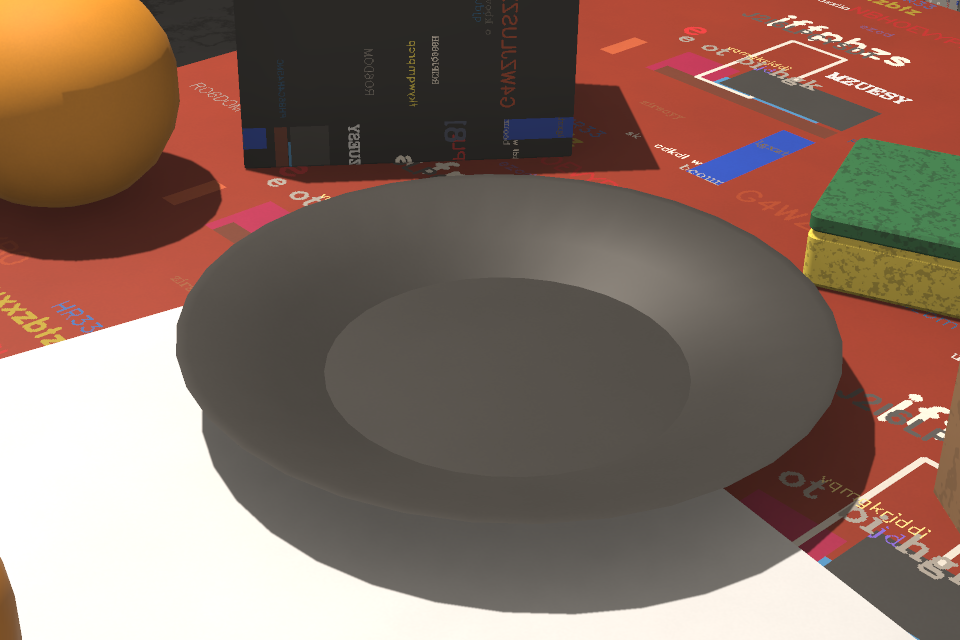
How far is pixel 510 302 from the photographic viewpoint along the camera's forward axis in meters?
0.461

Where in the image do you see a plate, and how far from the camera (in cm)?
[509,349], 43.9 cm

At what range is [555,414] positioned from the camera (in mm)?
412

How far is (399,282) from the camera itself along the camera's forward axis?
1.530 feet

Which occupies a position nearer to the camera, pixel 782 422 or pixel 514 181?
pixel 782 422

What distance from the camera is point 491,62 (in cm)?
53.5

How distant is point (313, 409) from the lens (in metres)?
0.407

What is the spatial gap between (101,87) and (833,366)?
0.230 metres

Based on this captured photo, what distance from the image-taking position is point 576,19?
0.531m

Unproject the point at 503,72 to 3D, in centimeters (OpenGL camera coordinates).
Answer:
(0.8, 8.3, -53.8)

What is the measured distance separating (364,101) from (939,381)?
212 millimetres

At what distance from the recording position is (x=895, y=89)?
2.014ft

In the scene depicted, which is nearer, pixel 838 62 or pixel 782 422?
pixel 782 422

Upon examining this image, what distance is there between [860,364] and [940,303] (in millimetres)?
38

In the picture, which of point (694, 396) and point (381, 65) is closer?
point (694, 396)

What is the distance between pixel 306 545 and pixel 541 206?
0.514 feet

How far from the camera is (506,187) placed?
49.3 cm

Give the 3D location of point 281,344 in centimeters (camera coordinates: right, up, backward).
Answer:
(-5.3, -0.7, -42.9)
